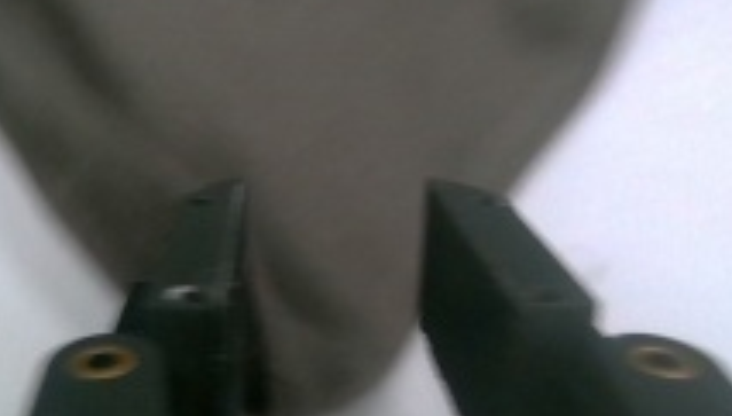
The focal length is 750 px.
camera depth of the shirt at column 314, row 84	16.4 cm
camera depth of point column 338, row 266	12.7 cm
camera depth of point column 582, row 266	14.7 cm
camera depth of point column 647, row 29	19.0 cm
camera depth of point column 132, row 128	15.1 cm
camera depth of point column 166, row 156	14.6 cm
